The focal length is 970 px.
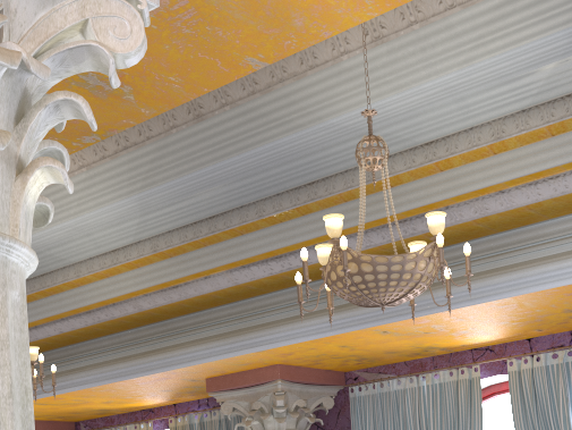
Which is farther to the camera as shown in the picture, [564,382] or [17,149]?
[564,382]

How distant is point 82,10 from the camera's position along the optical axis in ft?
8.46

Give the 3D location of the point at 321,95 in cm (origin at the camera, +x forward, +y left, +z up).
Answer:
(714, -26, 79)

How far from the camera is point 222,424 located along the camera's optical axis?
37.4 ft

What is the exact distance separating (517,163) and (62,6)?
4.69 m

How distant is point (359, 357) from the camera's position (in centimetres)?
959

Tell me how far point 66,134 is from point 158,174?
4.17m

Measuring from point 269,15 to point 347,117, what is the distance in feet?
12.8

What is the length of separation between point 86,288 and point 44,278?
493 millimetres

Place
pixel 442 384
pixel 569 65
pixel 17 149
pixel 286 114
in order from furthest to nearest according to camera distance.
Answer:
pixel 442 384, pixel 286 114, pixel 569 65, pixel 17 149

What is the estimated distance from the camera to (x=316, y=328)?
27.6 feet

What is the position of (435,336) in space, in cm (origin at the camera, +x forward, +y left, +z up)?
(867, -133, -106)

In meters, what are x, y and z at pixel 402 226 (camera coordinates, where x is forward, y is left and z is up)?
(7.57, -0.89, -0.08)

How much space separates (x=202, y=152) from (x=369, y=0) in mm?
4799

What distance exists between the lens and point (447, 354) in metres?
9.61

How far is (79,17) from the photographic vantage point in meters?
2.58

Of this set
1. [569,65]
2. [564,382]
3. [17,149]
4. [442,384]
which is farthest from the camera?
[442,384]

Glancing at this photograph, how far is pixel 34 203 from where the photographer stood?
100 inches

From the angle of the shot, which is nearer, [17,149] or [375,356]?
[17,149]

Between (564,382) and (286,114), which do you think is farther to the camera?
(564,382)

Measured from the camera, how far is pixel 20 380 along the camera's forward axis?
2.34m

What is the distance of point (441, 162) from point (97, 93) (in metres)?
3.73

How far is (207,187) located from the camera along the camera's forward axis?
830 cm
